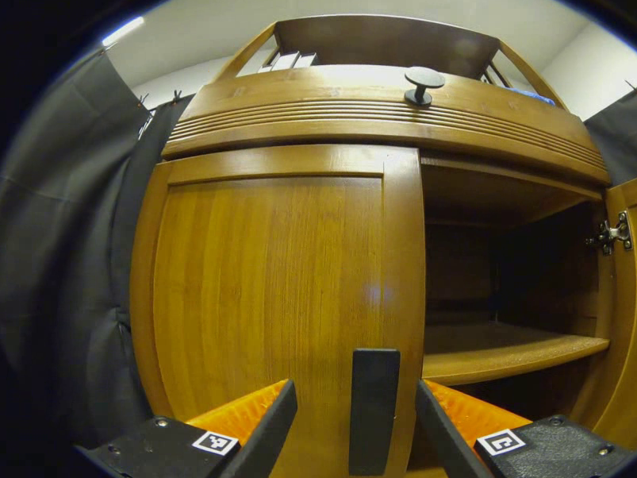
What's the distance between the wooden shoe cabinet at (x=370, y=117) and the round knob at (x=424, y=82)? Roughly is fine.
7 cm
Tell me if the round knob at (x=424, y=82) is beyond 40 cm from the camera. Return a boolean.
false
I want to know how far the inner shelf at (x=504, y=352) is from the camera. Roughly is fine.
18 cm
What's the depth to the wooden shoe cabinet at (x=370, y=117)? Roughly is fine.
21 cm
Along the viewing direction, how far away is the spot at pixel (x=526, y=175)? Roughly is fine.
19 cm
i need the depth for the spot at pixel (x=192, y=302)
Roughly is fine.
19 cm
